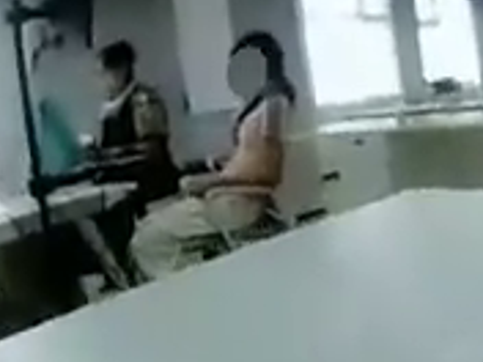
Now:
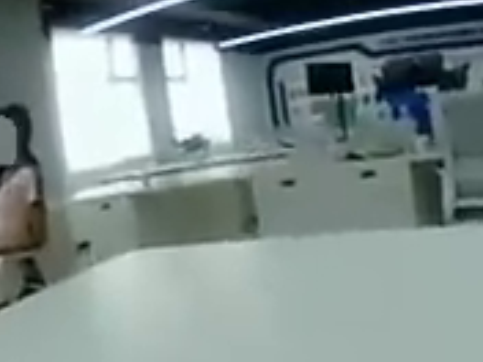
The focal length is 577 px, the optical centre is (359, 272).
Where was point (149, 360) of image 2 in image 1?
[474, 319]
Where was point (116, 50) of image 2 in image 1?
out of view
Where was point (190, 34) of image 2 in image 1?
out of view
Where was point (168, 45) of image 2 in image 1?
out of view
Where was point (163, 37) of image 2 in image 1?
out of view
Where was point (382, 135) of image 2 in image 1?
out of view
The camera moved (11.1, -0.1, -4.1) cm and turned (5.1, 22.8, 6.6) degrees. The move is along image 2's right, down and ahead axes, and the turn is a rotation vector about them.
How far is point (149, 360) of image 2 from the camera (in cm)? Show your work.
In image 1: (474, 319)
Lens distortion: too large to triangulate
Depth ~ 51.8 cm
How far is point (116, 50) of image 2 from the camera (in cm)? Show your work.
In image 1: out of view, so can't triangulate
Depth ~ 521.4 cm
